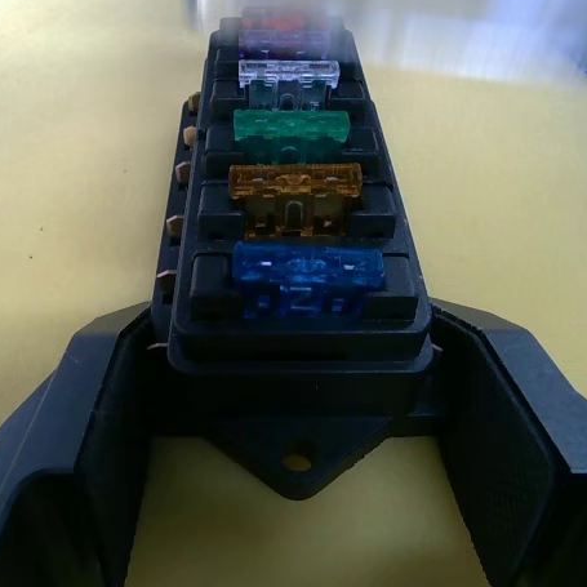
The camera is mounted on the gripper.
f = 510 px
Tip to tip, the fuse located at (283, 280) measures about 0.021 m.
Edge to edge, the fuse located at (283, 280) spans 0.010 m.
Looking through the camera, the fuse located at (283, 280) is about 0.071 m away.
